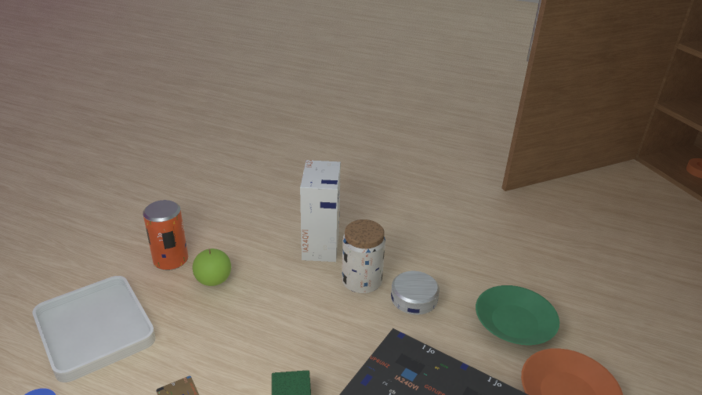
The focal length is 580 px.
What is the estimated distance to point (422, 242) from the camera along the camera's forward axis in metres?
1.195

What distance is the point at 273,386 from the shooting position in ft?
2.758

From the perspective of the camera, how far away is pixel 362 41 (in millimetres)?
2189

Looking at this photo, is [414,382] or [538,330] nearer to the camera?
[414,382]

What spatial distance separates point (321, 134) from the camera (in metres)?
1.570

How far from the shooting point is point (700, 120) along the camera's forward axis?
1342 mm

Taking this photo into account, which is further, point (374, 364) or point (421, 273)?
point (421, 273)

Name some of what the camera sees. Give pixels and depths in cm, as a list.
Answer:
- tray (92, 327): 97.2 cm
- plate (517, 315): 102.5 cm
- can (165, 234): 105.0 cm
- jar (363, 255): 100.8 cm

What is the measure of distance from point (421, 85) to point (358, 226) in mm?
950

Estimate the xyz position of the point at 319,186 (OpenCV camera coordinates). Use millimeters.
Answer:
(-57, -19, 1043)

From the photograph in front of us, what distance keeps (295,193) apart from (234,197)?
13.8 cm

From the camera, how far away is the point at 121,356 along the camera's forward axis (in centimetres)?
92.0

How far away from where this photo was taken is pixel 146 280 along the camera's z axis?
1075 mm

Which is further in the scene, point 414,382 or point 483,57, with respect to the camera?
point 483,57

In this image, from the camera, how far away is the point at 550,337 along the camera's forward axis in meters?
0.960

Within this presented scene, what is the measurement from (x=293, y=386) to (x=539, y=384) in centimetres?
38.2

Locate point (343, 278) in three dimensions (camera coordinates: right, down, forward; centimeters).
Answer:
(-1.4, 14.9, 106.7)

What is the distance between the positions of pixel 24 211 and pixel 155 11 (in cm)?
143.3
